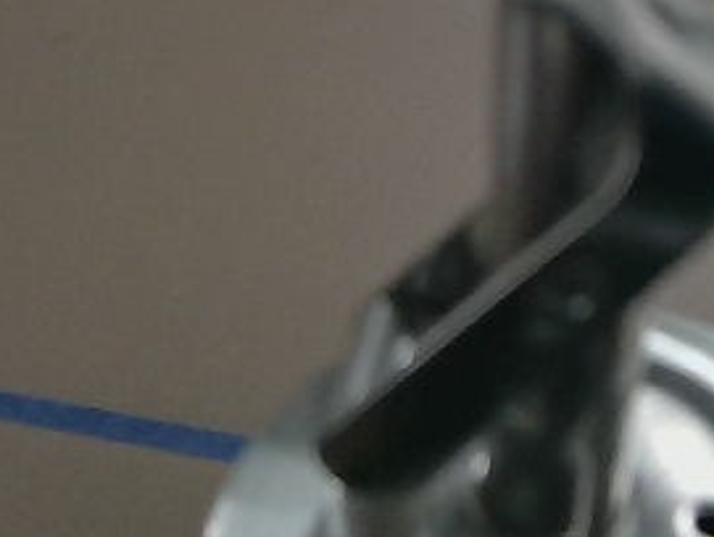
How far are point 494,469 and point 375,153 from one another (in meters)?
0.29

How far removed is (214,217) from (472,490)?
263 mm

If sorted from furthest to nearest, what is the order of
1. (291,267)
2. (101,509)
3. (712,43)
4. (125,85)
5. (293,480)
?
(125,85)
(291,267)
(101,509)
(293,480)
(712,43)

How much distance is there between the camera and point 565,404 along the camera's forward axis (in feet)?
0.53

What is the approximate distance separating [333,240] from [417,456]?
25.7 centimetres

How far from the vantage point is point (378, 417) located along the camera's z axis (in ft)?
0.54

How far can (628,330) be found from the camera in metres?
0.15

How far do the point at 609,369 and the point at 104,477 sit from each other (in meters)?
0.22

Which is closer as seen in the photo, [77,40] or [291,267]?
[291,267]

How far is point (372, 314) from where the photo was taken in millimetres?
180

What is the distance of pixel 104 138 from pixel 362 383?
31.2cm

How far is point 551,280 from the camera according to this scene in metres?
0.15

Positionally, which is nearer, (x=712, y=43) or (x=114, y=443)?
(x=712, y=43)

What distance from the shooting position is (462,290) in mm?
163

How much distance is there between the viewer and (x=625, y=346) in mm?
156

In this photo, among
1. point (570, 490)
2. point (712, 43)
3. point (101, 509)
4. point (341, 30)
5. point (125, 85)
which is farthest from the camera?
point (341, 30)

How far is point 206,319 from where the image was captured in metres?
0.39

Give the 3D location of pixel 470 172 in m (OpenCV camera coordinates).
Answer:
(0.042, -0.036, 0.450)

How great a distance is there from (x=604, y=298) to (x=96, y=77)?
0.38 meters

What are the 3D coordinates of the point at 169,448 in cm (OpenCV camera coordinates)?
(-5.2, 5.0, 35.1)

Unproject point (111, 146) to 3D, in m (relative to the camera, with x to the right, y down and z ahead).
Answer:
(-0.091, -0.046, 0.455)

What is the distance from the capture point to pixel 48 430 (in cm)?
35.5

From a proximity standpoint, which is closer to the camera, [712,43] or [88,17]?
[712,43]
